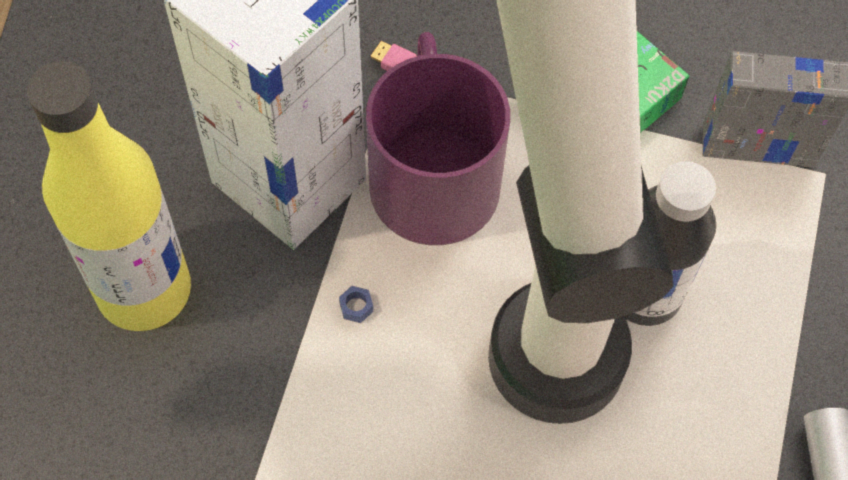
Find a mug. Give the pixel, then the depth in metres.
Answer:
[436,136], 0.886 metres

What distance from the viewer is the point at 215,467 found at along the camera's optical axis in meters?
0.790

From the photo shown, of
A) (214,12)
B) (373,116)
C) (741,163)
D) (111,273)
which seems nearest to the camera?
(214,12)

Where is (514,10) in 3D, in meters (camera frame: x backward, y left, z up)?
(-0.455, -0.031, 0.078)

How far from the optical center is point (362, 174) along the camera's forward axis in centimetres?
86.4

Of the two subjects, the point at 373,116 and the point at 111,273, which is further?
the point at 373,116

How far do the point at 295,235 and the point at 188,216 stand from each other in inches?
3.02

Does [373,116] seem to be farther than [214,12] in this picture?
Yes

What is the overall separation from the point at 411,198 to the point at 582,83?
32.5 cm

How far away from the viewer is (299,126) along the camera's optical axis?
0.741 metres

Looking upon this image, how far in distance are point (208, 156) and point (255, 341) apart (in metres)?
0.119

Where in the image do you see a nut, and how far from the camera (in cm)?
(351, 295), 83.2 cm

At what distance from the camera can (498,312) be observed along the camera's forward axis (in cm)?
80.1

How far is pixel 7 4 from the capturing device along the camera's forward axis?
6.613 feet

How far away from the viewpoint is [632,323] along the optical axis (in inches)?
32.82

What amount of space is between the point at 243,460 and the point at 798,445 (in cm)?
33.2

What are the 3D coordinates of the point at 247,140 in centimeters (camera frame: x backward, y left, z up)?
(-76.1, 10.1, 5.7)

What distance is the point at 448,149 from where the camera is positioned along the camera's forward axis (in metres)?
0.882

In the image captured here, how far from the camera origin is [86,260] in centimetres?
74.1
